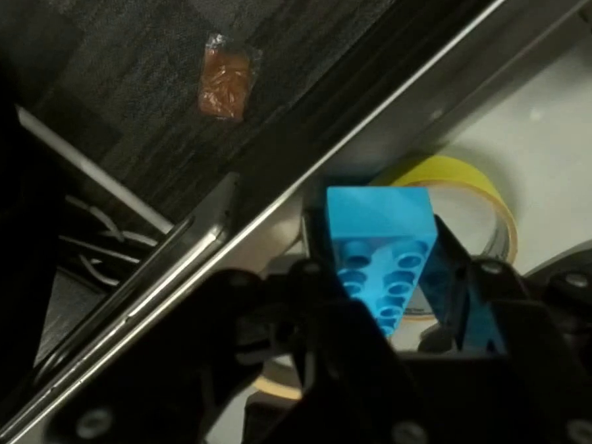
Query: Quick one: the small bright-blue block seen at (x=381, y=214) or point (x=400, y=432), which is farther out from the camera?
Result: small bright-blue block seen at (x=381, y=214)
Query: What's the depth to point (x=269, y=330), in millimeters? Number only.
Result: 119
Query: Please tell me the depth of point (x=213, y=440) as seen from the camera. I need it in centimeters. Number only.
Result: 40.2
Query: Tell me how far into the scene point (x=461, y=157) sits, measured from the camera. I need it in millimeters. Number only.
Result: 257
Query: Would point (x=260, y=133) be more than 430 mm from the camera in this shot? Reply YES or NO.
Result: YES
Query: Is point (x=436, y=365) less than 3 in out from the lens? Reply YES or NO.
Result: NO
